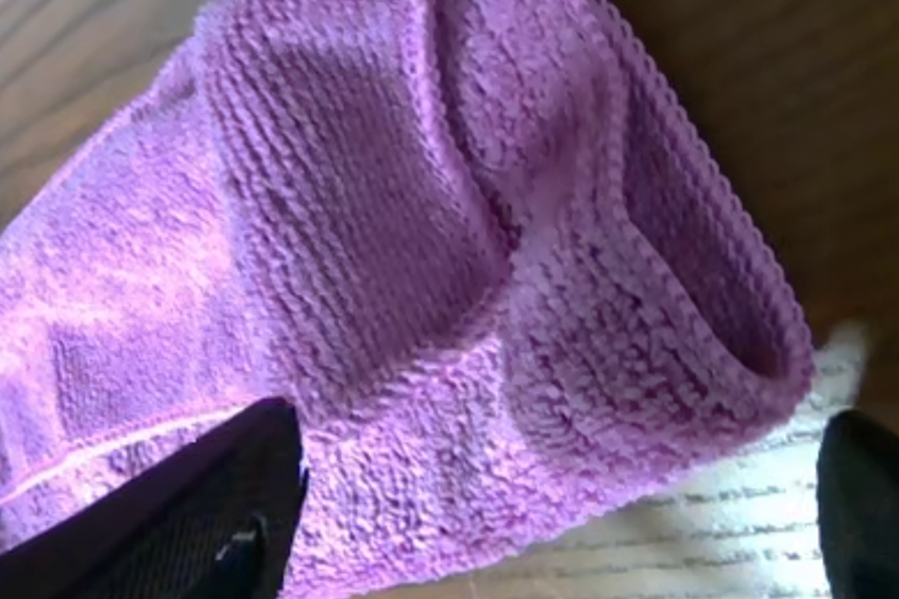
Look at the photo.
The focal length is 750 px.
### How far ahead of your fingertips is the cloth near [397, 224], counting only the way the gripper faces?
28 millimetres.

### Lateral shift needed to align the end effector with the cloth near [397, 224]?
Left: 24 millimetres.

